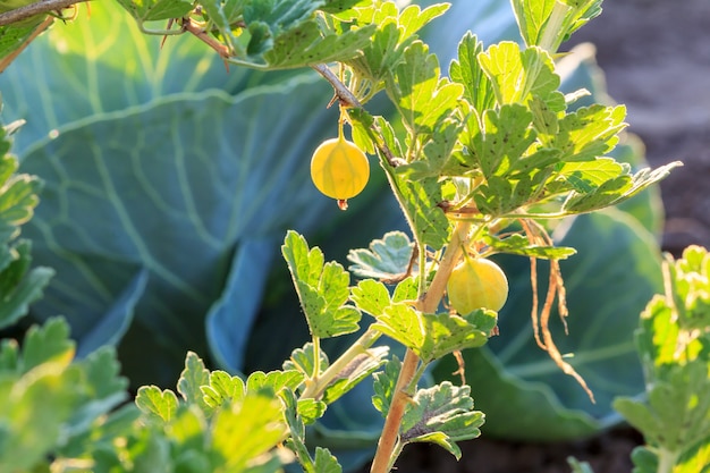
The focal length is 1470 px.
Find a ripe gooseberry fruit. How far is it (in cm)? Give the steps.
Position in the image: (339, 169)
Endpoints: (330, 138), (346, 208)
Apparent size = √((346 - 330)² + (208 - 138)²) = 72 px
Real size ≈ 1.8 cm
Distance = focal length · real size / apparent size = 1470 · 1.8 / 72 = 36.8 cm
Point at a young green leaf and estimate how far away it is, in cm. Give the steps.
Position in the image: (616, 189)
Endpoints: (564, 210), (681, 165)
Apparent size = √((681 - 564)² + (210 - 165)²) = 125 px
Real size ≈ 3.0 cm
Distance = focal length · real size / apparent size = 1470 · 3.0 / 125 = 35.3 cm
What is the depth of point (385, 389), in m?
0.403
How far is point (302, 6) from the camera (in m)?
0.342
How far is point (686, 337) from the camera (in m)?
0.421
